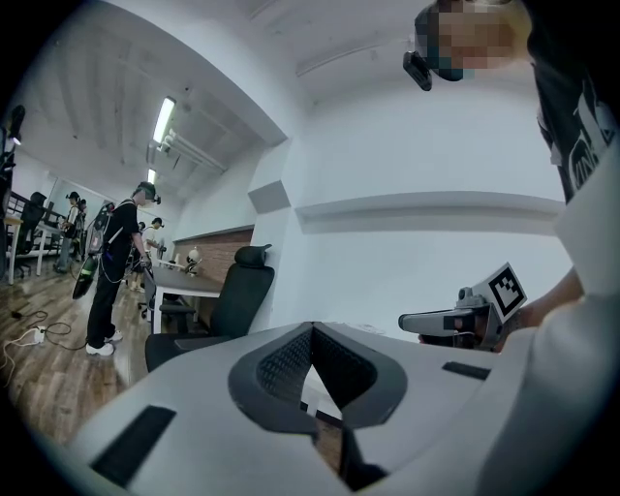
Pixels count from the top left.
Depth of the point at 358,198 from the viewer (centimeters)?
80.8 centimeters.
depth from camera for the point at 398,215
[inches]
31.5 inches.
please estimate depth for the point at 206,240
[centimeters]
223.7 centimeters.
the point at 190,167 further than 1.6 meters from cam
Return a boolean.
True
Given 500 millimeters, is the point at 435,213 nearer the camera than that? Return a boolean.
False
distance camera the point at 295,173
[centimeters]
108.4 centimeters.
